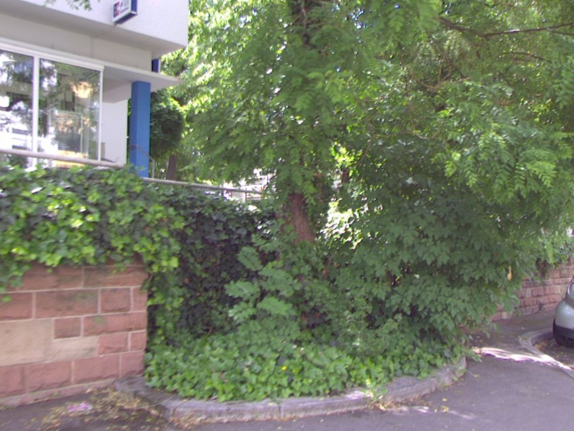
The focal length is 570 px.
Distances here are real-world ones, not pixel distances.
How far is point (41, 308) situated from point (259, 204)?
10.4ft

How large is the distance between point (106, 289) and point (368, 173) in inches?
106

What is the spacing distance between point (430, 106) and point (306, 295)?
7.08 feet

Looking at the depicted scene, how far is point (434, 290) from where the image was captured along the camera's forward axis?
523 centimetres

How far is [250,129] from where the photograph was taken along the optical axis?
181 inches

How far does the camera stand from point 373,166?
18.3ft

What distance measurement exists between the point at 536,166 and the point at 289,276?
2284 millimetres

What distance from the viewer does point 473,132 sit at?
421 centimetres

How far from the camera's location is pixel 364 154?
18.0 feet

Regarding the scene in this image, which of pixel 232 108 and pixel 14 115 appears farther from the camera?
pixel 14 115

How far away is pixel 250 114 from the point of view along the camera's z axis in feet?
15.1

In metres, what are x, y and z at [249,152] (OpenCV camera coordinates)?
(-0.31, -0.49, 4.62)

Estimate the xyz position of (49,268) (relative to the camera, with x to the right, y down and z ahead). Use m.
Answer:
(-1.76, 0.37, 4.14)

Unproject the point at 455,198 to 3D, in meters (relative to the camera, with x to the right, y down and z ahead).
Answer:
(1.51, -0.14, 5.24)

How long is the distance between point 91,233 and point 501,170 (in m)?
2.98

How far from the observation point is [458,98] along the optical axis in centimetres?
431

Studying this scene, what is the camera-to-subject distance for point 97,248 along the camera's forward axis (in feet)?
13.8

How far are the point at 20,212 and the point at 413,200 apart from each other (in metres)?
3.40

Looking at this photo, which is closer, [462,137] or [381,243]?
[462,137]

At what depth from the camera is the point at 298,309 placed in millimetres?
5324

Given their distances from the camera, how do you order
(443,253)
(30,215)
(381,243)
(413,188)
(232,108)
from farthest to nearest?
(413,188)
(381,243)
(443,253)
(232,108)
(30,215)

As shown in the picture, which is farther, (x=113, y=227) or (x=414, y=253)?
(x=414, y=253)

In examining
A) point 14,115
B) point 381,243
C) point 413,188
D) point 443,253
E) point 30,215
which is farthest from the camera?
point 14,115
